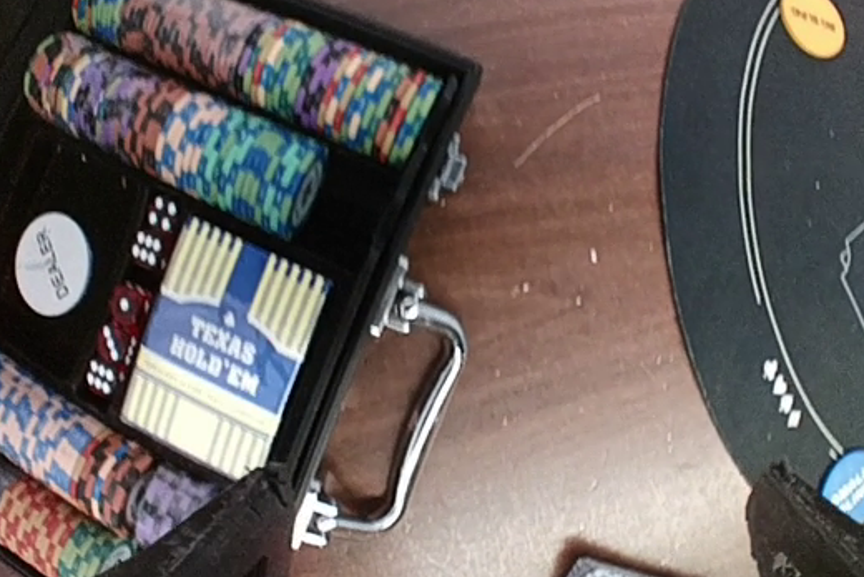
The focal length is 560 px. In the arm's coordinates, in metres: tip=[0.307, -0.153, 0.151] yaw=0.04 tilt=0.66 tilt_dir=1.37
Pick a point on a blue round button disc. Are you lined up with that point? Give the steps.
Blue round button disc: pixel (853, 486)
Spot straight below the gripper: (464, 408)
Gap right in the picture ≈ 0.214 m
Gap up in the picture ≈ -0.064 m
Picture right, in the arm's axes = (cos(yaw), sin(yaw)) = (cos(0.04), sin(0.04)) = (0.999, 0.040)
Picture up, in the arm's axes = (-sin(yaw), cos(yaw)) = (-0.040, 0.999)
Move = gap right × picture right + gap up × picture up = 0.214 × (0.999, 0.040) + (-0.064) × (-0.040, 0.999) = (0.216, -0.055) m
New position = tip + move = (0.307, -0.153) + (0.216, -0.055) = (0.523, -0.208) m
Distance to move = √(0.216² + (-0.055)²) = 0.223 m
Lined up (within 0.02 m)? 0.223 ≥ 0.02, so no
